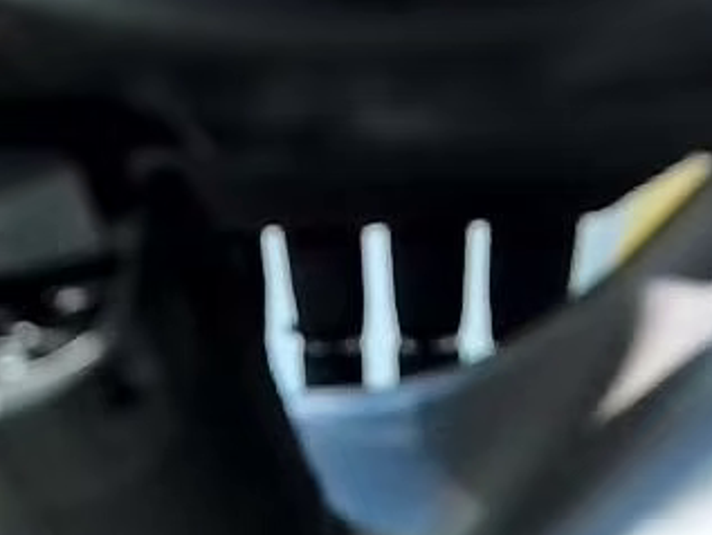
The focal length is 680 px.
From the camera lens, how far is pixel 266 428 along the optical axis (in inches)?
2.93

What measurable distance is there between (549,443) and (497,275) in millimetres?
32

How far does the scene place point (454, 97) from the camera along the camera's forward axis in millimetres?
56

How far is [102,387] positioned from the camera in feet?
0.20

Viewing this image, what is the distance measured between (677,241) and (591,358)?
21mm

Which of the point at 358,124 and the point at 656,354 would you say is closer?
the point at 358,124

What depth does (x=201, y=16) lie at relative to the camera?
0.05m

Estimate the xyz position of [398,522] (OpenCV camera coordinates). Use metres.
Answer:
(0.006, 0.040, 0.103)

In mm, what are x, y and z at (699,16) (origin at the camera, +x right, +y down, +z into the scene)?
(25, -18, 51)

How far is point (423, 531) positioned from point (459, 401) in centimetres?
2.1

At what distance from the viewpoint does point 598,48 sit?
5.3 cm

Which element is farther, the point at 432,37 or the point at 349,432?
the point at 349,432

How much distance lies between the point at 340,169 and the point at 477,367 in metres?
0.06

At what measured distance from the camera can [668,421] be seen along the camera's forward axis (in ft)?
0.29

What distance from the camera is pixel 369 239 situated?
0.12 m

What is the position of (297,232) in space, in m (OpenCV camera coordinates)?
(-0.010, -0.005, 0.113)

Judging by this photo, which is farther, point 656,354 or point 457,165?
point 656,354

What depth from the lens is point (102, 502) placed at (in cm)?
6.4

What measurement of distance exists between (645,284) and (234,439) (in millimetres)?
64

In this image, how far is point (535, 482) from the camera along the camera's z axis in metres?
0.09
